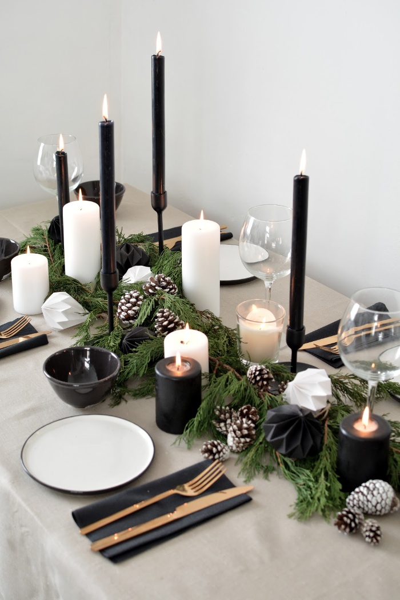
Q: I want to know how far the black cloth napkin at <152, 512> is from the camera. (in feet) Use a full sentence.
A: The depth of the black cloth napkin at <152, 512> is 4.2 ft.
Q: Let me know the depth of the gold knife at <171, 516>. (in feet) Use a full sentence.
A: In camera coordinates, the gold knife at <171, 516> has a depth of 4.2 ft.
Q: How far is the white dinner plate at <87, 453> from me, looking through this camera? (in feet) Use a full sentence.
A: From the viewpoint of this photo, the white dinner plate at <87, 453> is 4.5 ft away.
Q: Ranking the point at <12, 426> and the point at <378, 445> by distance from the camera, which comes out farther? Use a full sentence.
A: Comparing the point at <378, 445> and the point at <12, 426>, the more distant object is the point at <12, 426>.
Q: The gold fork at <180, 490> closer than 2 ft to the lens?
A: no
Q: distance camera the point at <85, 466>
(in feet) Use a full sentence.
A: The z-distance from the camera to the point at <85, 466> is 4.5 ft.
Q: depth from camera for the point at <314, 377>
(in feet) Use a full sentence.
A: The scene depth at the point at <314, 377> is 4.5 ft.
